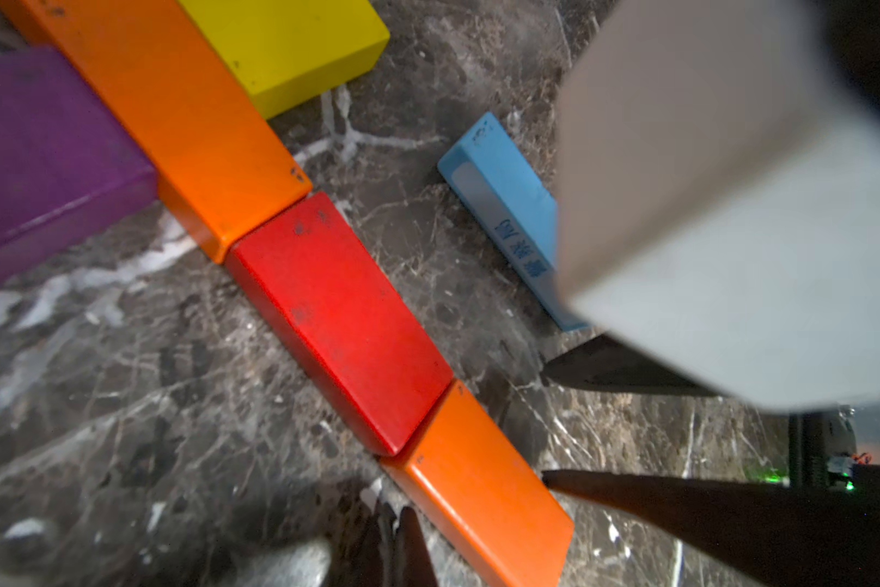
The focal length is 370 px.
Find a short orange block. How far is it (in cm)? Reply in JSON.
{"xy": [480, 497], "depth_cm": 10.0}
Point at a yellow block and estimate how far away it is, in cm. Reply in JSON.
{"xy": [280, 40], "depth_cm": 10.0}
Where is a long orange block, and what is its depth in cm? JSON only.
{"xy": [167, 108], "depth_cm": 8.1}
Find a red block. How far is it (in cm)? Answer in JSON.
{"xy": [337, 316], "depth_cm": 9.1}
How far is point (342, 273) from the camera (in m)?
0.094
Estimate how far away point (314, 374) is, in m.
0.093
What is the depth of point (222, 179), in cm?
8.3
